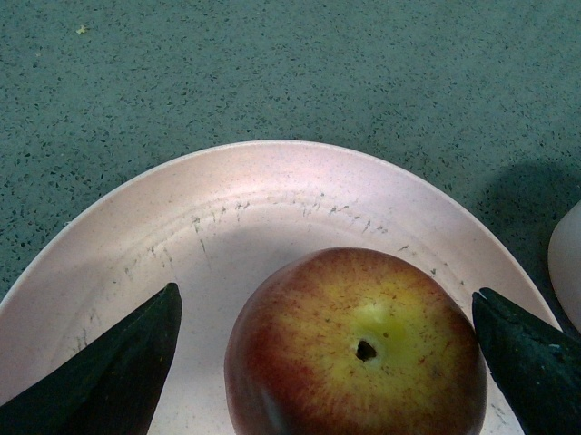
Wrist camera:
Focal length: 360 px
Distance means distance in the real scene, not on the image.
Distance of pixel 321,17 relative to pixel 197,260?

About 21.3 centimetres

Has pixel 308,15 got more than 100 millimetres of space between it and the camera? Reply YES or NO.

YES

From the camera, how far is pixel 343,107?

About 23.1 centimetres

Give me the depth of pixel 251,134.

About 21.1 centimetres

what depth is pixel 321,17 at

About 27.2 centimetres

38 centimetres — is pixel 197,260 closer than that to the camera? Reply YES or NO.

YES

